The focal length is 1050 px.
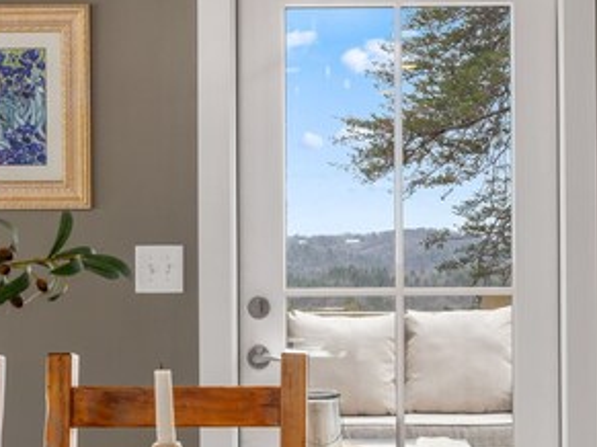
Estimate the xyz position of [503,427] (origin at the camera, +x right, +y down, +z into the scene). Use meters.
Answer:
(0.54, 0.54, 2.75)

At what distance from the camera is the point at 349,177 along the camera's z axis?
2825 millimetres

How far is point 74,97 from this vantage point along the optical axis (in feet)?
9.15

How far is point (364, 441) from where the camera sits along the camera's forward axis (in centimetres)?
277

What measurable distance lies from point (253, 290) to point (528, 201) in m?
0.77

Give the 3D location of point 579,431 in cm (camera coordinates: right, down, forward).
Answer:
(72, 53, 262)

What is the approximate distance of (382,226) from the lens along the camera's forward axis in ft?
9.24

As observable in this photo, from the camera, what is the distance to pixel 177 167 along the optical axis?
2.77 m

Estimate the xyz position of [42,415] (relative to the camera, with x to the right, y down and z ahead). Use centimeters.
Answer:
(-66, 50, 280)

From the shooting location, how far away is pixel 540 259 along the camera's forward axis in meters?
2.74

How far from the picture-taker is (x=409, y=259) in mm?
2795

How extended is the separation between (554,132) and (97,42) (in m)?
1.21

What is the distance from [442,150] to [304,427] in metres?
1.24

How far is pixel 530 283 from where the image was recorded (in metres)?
2.74

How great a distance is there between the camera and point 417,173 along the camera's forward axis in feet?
9.23

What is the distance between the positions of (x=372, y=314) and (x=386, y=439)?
33cm

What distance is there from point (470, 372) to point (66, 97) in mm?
1273

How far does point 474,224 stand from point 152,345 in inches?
35.5
